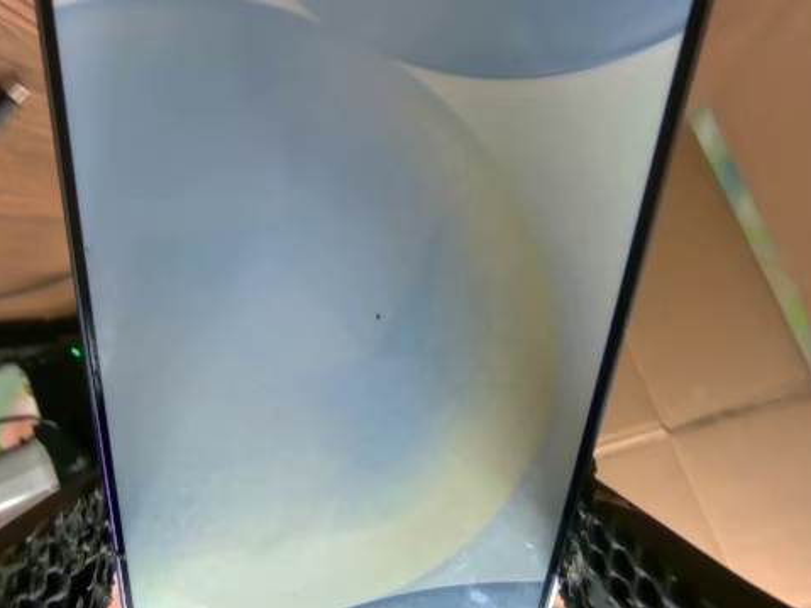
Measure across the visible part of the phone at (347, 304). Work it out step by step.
True size ≈ 7.6 cm
Opposite edges: (80, 304), (628, 304)
Size in pixels = 628 - 80 = 548 px
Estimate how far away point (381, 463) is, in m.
0.084
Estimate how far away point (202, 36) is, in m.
0.064
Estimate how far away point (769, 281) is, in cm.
81.5
